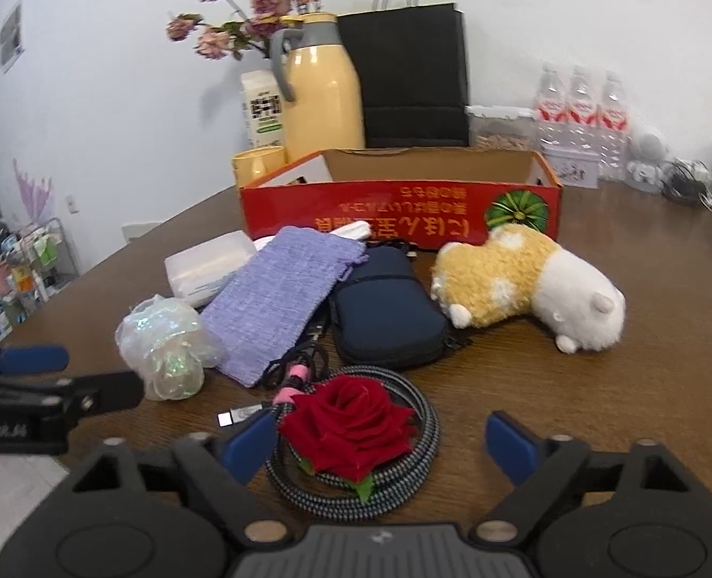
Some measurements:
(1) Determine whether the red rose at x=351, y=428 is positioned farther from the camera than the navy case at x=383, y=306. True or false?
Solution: false
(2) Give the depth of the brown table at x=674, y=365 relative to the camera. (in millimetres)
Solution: around 205 millimetres
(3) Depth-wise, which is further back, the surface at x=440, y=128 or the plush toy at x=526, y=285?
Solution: the surface at x=440, y=128
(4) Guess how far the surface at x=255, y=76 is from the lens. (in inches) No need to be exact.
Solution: around 28 inches
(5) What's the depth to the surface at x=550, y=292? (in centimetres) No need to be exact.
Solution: around 24 centimetres
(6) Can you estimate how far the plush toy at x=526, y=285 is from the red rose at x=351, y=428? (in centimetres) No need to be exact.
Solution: around 16 centimetres
